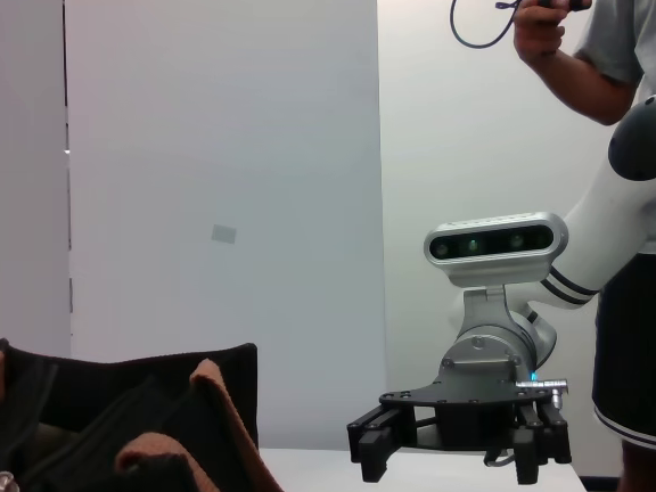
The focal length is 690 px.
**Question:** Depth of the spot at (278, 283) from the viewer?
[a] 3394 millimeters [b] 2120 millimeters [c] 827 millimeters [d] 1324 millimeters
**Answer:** [c] 827 millimeters

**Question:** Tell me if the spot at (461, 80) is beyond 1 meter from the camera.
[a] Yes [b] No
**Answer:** [a] Yes

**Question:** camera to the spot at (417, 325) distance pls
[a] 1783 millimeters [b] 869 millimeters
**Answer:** [a] 1783 millimeters

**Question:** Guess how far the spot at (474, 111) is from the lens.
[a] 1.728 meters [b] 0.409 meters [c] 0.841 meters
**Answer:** [a] 1.728 meters

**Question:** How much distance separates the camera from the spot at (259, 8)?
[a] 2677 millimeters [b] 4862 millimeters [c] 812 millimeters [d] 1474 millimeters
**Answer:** [c] 812 millimeters

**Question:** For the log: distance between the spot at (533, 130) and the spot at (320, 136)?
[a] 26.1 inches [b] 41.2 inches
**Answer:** [b] 41.2 inches

